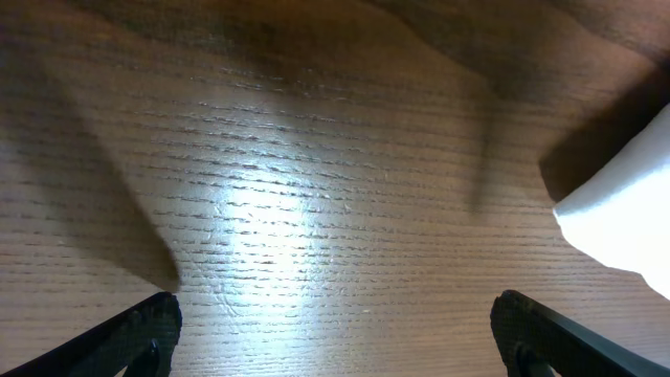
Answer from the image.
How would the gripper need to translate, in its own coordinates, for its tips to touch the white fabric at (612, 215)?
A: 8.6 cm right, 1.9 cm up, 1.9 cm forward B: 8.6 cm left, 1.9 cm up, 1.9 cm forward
A
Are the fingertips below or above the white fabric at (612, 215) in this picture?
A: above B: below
B
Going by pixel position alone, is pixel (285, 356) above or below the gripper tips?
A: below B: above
A
